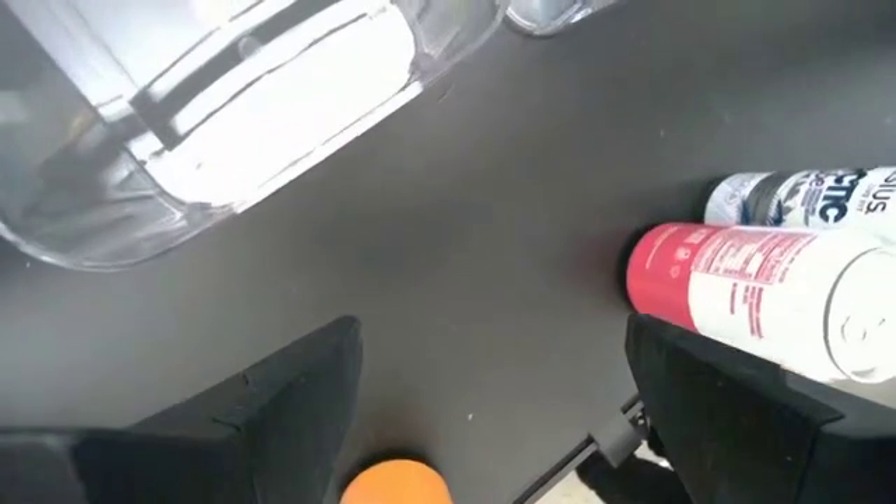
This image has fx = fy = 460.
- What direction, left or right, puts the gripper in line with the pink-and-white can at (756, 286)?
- Right.
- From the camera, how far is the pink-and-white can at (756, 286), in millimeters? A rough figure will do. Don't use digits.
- One hundred ninety-eight millimetres.
